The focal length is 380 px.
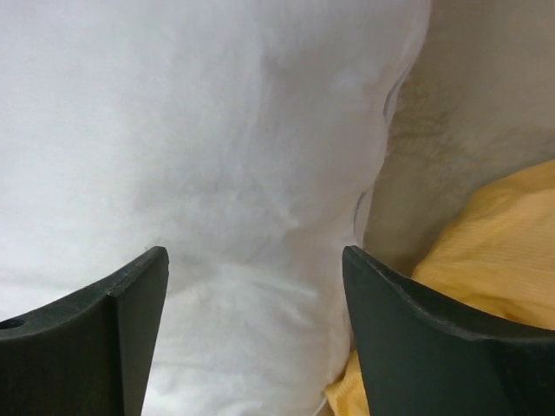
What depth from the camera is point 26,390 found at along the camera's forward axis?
5.8 centimetres

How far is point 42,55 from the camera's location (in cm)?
17.5

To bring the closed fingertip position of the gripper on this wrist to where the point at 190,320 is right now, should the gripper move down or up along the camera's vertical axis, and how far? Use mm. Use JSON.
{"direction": "down", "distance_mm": 41}

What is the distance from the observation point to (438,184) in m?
0.31

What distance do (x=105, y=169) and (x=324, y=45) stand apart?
0.12 m

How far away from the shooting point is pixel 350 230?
0.697 ft

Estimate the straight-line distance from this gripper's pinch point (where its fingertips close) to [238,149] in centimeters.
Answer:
5.3

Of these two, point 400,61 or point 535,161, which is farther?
point 535,161

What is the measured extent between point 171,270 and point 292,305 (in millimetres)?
67

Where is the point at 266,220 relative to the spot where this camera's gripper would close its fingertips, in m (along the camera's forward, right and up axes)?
(0.038, 0.004, 0.011)

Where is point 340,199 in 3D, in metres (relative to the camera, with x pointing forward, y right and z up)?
(0.201, 0.033, 0.004)

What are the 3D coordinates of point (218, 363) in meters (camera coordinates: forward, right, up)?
(0.202, -0.033, -0.085)

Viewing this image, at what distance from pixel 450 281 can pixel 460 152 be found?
104 millimetres

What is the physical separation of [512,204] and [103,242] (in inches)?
9.24

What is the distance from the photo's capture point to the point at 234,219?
0.18 metres

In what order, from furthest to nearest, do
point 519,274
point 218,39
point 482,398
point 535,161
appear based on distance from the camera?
point 535,161 → point 519,274 → point 218,39 → point 482,398

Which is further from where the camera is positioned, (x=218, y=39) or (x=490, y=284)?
(x=490, y=284)

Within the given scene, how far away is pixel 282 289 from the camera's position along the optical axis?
199 mm

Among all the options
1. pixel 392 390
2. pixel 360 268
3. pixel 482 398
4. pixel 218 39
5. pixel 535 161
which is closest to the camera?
pixel 482 398

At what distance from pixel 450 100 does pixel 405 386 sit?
0.872 feet

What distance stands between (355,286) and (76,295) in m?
0.09

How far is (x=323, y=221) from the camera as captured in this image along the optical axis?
0.20 metres

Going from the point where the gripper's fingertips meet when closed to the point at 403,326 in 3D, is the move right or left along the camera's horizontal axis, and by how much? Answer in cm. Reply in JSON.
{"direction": "right", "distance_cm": 3.9}

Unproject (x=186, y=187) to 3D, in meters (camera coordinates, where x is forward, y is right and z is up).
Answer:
(0.179, -0.044, 0.010)

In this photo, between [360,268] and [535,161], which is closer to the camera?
[360,268]

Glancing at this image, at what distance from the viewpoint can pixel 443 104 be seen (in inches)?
11.81

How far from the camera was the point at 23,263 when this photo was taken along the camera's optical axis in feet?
0.62
